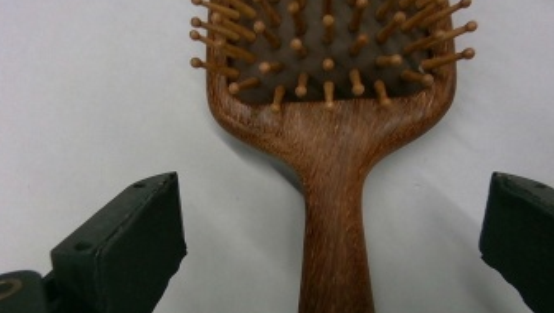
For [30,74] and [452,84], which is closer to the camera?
[452,84]

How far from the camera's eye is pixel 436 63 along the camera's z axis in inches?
4.06

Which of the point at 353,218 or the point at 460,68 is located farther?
the point at 460,68

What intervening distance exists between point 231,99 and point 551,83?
0.113 meters

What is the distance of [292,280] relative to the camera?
118 millimetres

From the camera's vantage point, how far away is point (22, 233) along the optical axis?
0.445 ft

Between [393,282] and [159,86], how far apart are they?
11.2cm

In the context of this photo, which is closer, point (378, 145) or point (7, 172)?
point (378, 145)

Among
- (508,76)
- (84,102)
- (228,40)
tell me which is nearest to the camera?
(228,40)

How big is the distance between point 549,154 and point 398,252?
6.2 cm

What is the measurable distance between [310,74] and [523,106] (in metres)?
0.077

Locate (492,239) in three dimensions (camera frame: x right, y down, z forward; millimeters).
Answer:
(52, 20, 82)

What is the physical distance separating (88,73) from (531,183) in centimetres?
15.7

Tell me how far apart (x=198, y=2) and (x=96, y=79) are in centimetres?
6.8

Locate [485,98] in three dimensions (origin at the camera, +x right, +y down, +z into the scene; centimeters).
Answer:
(7.4, -2.1, 12.4)

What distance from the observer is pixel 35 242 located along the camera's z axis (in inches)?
5.27

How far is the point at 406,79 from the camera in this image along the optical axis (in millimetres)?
108

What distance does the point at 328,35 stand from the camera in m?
0.106

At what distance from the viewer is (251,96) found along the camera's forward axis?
4.61 inches

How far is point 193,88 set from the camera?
0.141m

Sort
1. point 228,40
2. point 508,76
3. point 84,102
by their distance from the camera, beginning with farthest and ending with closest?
1. point 84,102
2. point 508,76
3. point 228,40

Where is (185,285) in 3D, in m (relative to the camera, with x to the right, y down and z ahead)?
(-0.031, 0.044, 0.122)

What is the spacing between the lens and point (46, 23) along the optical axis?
159 millimetres
